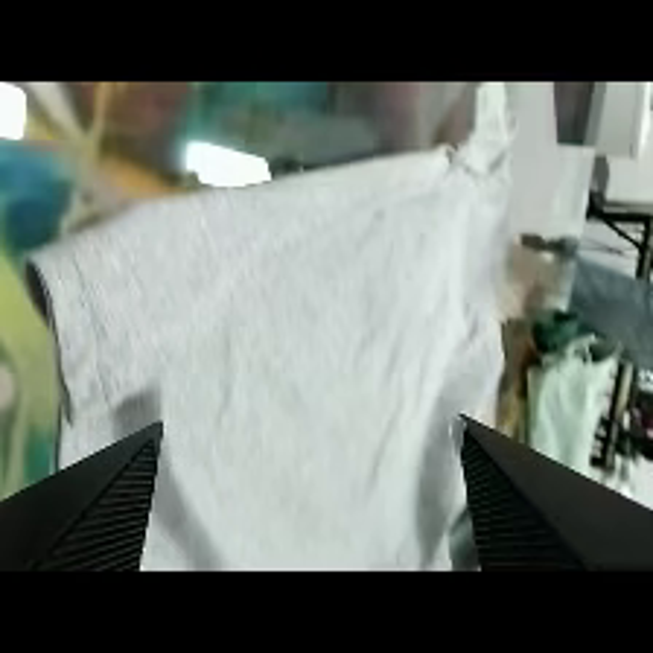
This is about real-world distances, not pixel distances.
Please compute the straight-line distance between pixel (x=196, y=508) and pixel (x=249, y=418).
5.9 centimeters
Which would the camera see as farther away: pixel (x=284, y=155) or pixel (x=485, y=362)?
pixel (x=485, y=362)
Please tell me the depth of pixel (x=211, y=532) as seen from the camera.
39.6 centimeters
Pixel (x=170, y=397) is how far from the camera?
34.5 centimeters
Say which is nearer to the lens: pixel (x=249, y=418) or pixel (x=601, y=345).
pixel (x=249, y=418)
what depth is pixel (x=196, y=508) at
38.0 centimeters
